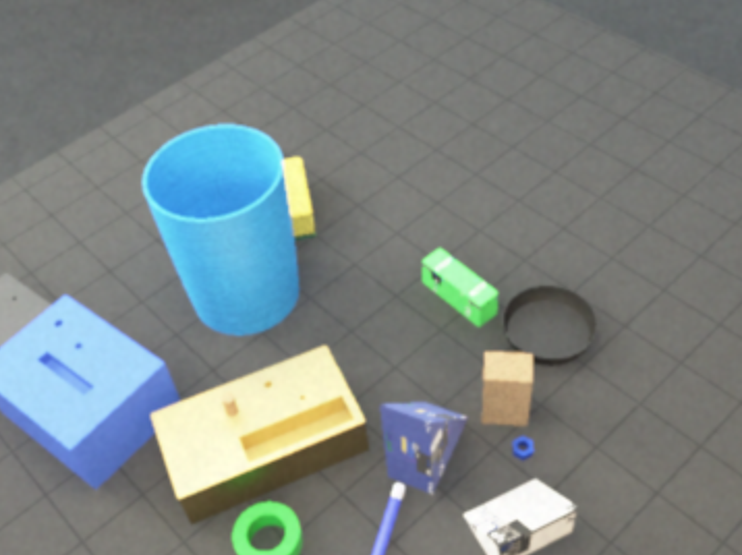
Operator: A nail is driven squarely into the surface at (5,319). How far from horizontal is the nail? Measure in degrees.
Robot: 90
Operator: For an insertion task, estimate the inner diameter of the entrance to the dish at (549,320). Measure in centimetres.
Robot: 8
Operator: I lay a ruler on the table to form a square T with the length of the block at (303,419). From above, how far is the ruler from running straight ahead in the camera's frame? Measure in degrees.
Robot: 24
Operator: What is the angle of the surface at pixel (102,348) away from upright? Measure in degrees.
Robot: 90
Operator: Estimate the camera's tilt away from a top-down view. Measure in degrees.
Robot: 41
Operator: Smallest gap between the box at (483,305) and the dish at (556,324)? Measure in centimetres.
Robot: 1
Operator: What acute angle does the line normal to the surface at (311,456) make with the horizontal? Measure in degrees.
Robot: 1
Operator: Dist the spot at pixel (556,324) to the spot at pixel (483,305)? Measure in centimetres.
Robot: 7
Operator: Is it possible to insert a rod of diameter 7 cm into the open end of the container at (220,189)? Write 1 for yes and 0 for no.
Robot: 1
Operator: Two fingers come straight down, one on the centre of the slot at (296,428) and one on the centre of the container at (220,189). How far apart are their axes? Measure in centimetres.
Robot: 20
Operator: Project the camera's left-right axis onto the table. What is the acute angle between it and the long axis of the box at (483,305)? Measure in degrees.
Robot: 49
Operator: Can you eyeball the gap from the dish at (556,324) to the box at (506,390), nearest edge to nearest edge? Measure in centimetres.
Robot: 3
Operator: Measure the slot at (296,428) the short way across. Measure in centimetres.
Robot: 3
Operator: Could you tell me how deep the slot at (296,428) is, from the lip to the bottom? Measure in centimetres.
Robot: 2
